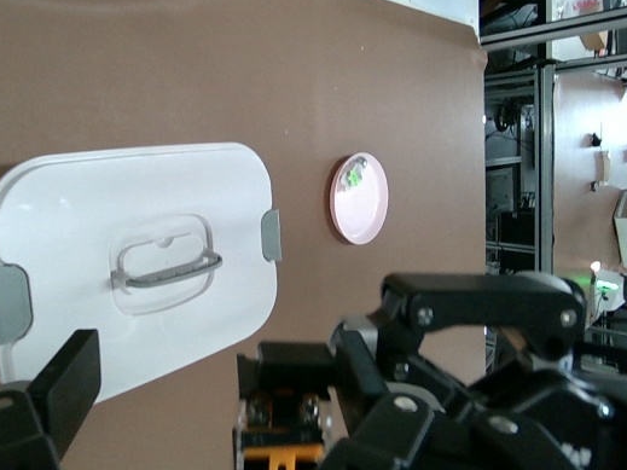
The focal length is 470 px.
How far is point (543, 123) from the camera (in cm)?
187.9
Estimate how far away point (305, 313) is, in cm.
86.8
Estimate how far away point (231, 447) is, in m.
0.755
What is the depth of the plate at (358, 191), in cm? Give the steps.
Physical size ≈ 18.3 cm
Edge pixels: (359, 152), (359, 243)
Size in pixels = 243 - 152 = 91 px
Depth = focal length · physical size / size in pixels = 470 · 18.3 / 91 = 94.5 cm
